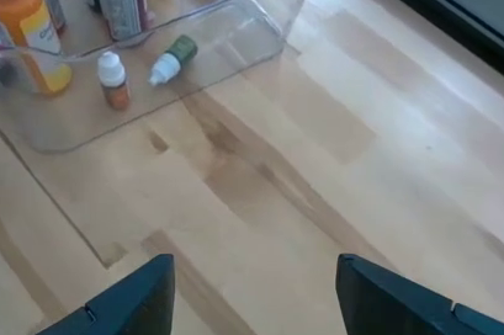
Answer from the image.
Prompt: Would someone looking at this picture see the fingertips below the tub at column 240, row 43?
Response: Yes.

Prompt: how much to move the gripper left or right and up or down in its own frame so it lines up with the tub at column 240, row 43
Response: In the gripper's own frame, pointing the fingers straight at the tub at column 240, row 43 calls for a shift of 0.001 metres right and 0.067 metres up.

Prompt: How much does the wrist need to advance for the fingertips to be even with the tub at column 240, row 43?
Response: Only counting the approach direction, the tub at column 240, row 43 is forward of the fingertip plane by 0.269 metres.

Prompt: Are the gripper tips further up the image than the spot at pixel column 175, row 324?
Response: Yes.

